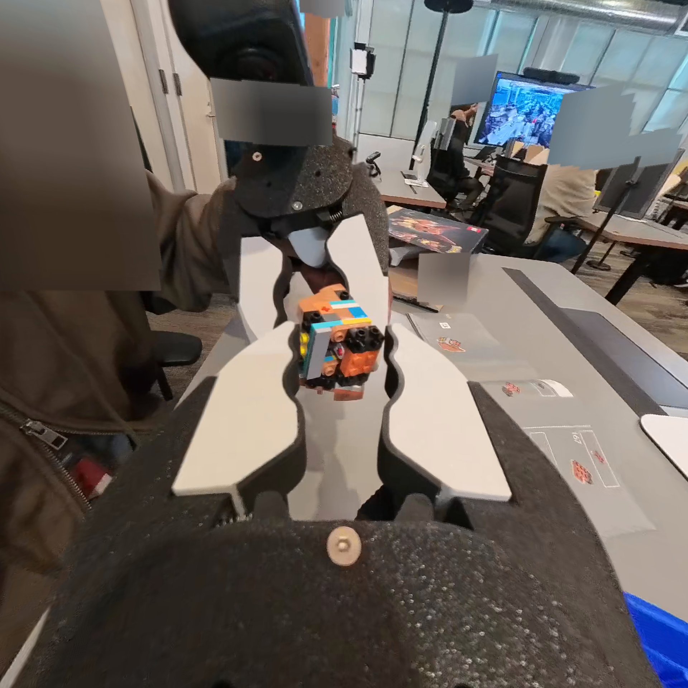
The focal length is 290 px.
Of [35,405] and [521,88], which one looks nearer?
[35,405]

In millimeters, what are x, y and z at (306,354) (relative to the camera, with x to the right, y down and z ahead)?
(-18, 5, 141)

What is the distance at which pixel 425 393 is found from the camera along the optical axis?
0.088 m

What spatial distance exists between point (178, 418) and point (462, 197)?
192.03 inches

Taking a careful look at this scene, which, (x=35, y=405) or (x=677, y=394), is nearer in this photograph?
(x=35, y=405)

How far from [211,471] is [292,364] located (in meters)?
0.043

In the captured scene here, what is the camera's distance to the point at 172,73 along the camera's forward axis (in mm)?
2499

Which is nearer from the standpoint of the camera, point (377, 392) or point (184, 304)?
point (377, 392)

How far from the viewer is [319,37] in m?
2.155

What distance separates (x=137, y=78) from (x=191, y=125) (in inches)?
27.77

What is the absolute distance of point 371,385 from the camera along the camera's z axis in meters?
0.363

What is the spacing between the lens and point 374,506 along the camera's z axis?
24.9 centimetres

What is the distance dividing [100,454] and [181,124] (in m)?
3.467

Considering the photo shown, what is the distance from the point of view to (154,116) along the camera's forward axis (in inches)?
97.41

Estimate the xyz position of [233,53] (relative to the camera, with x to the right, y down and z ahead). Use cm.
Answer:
(-4.1, -10.8, 10.7)

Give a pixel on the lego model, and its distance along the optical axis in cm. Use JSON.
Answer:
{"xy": [337, 344], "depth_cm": 14.3}

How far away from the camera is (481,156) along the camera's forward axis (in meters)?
4.114

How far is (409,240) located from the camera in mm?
579
